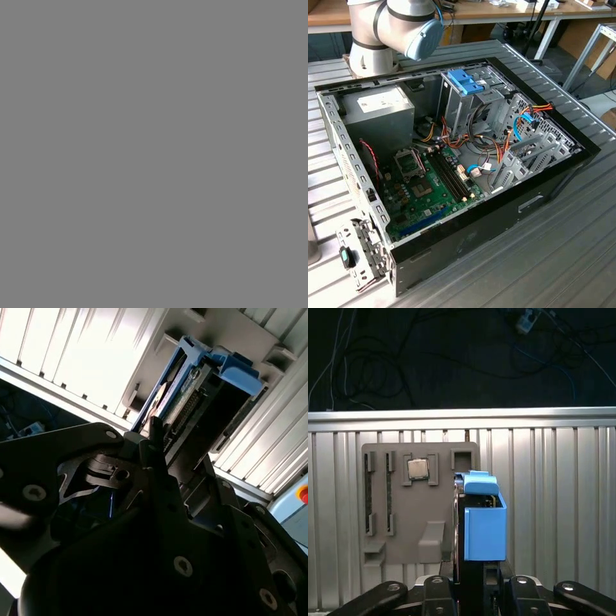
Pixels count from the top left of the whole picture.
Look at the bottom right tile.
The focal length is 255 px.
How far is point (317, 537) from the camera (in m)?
0.462
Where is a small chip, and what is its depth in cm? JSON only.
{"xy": [418, 469], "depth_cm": 44.1}
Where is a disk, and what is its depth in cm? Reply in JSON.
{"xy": [483, 525], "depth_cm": 11.6}
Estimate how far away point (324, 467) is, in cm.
45.8
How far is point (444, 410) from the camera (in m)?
0.459
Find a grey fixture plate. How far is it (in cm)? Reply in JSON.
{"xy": [399, 520], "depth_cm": 45.4}
